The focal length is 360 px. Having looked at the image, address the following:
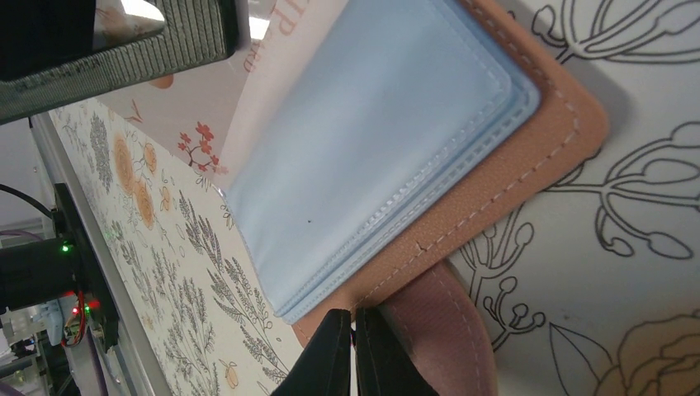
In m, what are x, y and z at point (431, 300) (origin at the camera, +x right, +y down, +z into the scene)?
(0.018, 0.022, 0.079)

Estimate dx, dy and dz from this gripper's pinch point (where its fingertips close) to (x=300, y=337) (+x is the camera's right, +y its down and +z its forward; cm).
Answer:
(-1.8, 1.1, 2.0)

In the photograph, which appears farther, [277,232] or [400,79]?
[277,232]

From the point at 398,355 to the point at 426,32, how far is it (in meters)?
0.059

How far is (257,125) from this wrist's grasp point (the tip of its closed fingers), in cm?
6.3

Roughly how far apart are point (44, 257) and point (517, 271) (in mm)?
429

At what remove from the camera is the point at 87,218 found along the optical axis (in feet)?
1.184

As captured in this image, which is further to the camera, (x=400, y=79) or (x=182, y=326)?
(x=182, y=326)

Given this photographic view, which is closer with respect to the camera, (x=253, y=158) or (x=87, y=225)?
(x=253, y=158)

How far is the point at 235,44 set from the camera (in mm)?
88

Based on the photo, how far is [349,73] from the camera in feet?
0.251

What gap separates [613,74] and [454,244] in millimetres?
38

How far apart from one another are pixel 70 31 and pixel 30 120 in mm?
596

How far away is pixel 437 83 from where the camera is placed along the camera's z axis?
0.064 m

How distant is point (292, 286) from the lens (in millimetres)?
103

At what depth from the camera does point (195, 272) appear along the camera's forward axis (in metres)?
0.181

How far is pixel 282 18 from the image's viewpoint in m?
0.085

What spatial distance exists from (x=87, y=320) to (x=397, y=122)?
44.5 centimetres

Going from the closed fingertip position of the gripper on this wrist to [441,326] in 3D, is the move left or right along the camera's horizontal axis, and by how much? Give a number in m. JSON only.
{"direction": "right", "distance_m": 0.018}

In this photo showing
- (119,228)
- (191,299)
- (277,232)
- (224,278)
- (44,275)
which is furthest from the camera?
(44,275)

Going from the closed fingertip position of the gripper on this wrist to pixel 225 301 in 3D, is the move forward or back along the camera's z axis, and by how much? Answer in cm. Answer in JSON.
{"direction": "forward", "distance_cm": 6.5}

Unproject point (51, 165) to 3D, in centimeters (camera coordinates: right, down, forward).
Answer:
(-38.6, -4.6, 45.2)

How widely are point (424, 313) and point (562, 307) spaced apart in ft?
0.094

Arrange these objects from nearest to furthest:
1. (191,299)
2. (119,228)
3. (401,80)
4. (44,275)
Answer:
(401,80) < (191,299) < (119,228) < (44,275)

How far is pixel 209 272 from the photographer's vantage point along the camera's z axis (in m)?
0.168

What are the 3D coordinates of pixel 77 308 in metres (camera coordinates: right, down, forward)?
(-0.298, 0.117, 0.380)

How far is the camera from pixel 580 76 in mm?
55
